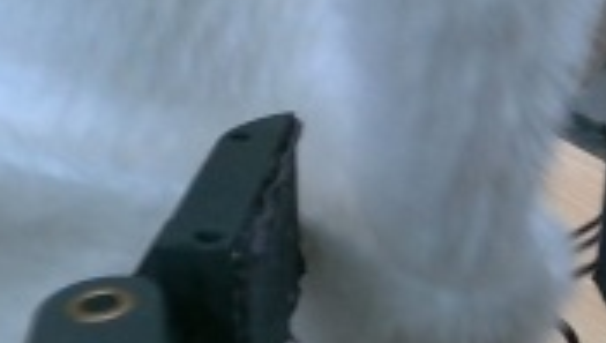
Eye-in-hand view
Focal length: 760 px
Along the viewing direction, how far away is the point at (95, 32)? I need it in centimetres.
16.5 cm
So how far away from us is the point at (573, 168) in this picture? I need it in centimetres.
52.5 cm
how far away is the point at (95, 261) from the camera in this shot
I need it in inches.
6.5 in
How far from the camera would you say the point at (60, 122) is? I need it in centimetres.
17.5 cm
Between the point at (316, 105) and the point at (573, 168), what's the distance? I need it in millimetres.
441 mm
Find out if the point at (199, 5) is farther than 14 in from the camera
No
